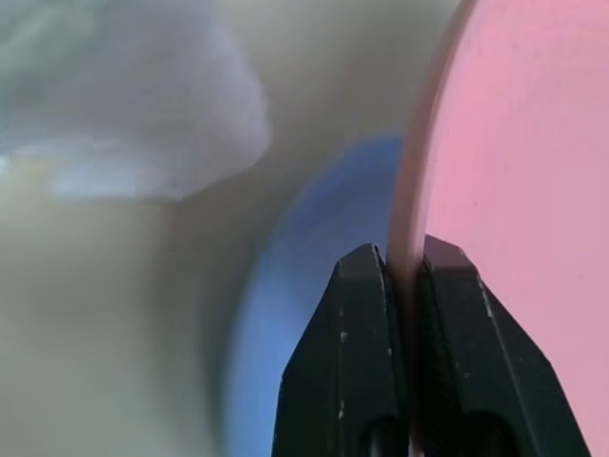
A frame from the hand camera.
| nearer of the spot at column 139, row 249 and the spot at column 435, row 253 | the spot at column 435, row 253 |
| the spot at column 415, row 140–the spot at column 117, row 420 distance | 11.4 cm |
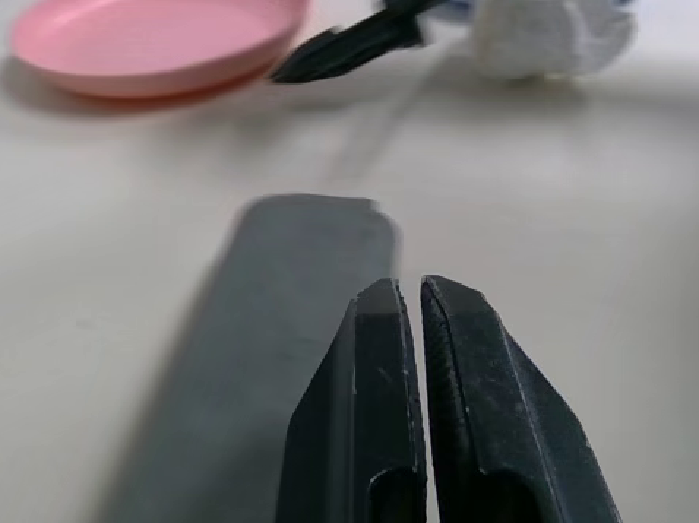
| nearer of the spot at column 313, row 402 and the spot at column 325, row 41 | the spot at column 313, row 402 |
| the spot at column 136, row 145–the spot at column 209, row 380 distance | 16.5 cm |
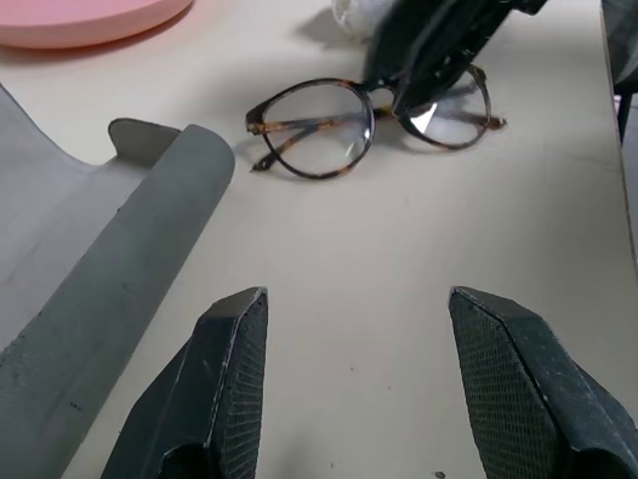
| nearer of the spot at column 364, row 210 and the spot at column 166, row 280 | the spot at column 166, row 280 |
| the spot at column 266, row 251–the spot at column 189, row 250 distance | 3.0 cm |
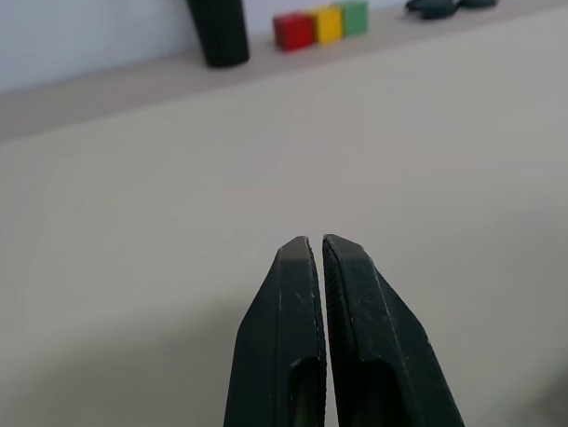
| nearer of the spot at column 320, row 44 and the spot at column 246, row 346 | the spot at column 246, row 346 |
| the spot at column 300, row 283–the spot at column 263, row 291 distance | 0.8 cm |
